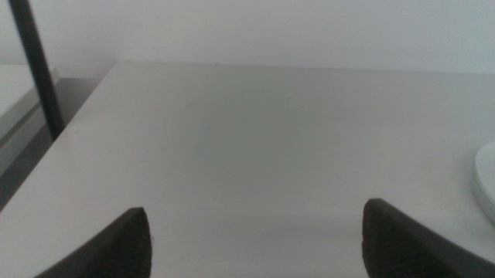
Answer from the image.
(1) Give me the side offset to the dark upright bar at [38, 70], measured from the fingertips. Spell it out.
Solution: left by twenty-four centimetres
(2) Still short of the dark upright bar at [38, 70] after the jaws advance 70 centimetres straight ahead? Yes or no?
Solution: no
